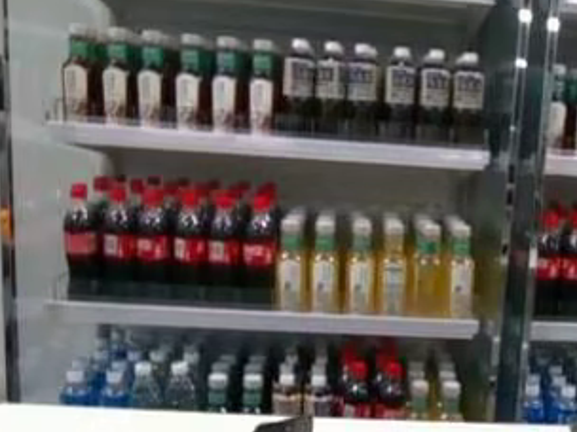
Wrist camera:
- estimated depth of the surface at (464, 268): 1.20 metres.
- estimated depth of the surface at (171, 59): 1.29 metres.
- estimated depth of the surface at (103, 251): 1.27 metres.
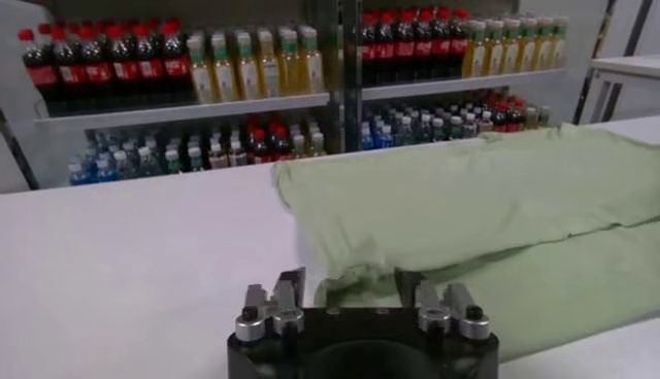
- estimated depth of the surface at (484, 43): 1.17 metres.
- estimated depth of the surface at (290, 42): 1.00 metres.
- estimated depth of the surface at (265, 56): 1.00 metres.
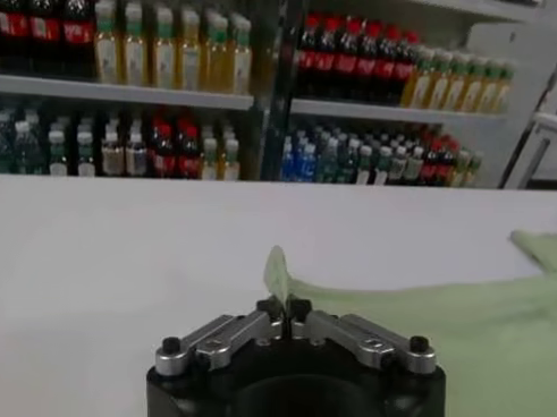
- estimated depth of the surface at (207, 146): 1.06 metres.
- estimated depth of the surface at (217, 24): 0.93 metres.
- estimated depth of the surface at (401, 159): 1.26 metres.
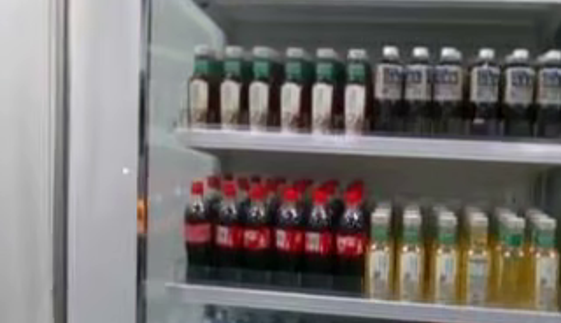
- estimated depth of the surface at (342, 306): 1.15 metres.
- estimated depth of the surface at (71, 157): 1.70 metres.
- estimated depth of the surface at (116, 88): 1.67 metres.
